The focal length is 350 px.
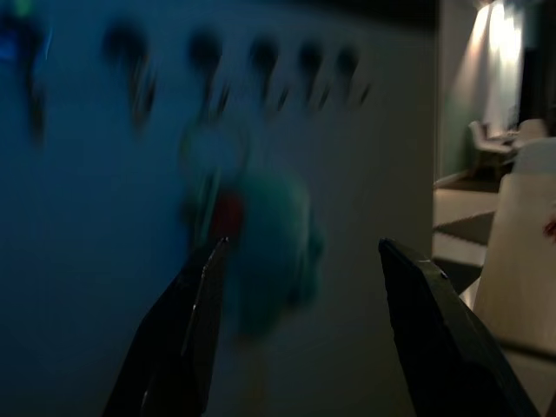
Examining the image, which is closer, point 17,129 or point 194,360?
point 194,360

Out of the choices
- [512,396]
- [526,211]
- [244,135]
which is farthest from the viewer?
[526,211]

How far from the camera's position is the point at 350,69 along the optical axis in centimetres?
29.3

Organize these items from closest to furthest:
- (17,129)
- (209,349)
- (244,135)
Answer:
1. (209,349)
2. (17,129)
3. (244,135)

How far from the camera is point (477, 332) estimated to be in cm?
6.9

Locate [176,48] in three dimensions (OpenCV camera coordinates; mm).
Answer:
(-59, -94, 200)

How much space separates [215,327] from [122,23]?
0.554ft

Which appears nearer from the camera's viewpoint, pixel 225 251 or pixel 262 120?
pixel 225 251

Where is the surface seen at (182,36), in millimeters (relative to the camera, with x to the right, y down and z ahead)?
(-55, -102, 201)

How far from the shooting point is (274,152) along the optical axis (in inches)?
9.78

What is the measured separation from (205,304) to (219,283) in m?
0.016

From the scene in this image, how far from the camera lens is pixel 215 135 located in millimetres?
220

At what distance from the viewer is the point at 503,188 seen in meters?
0.904

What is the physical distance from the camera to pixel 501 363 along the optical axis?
63 mm

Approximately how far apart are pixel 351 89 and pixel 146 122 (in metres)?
0.179

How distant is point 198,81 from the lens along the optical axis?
0.211 meters

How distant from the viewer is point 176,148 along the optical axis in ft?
0.679

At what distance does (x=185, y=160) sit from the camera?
0.210 metres

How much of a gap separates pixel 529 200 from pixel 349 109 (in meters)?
0.789

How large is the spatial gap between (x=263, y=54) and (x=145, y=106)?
92 millimetres

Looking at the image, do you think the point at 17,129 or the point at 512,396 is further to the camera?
the point at 17,129

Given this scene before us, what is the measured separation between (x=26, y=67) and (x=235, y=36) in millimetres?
119

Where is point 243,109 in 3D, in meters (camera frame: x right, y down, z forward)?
(-0.023, -0.067, 0.233)
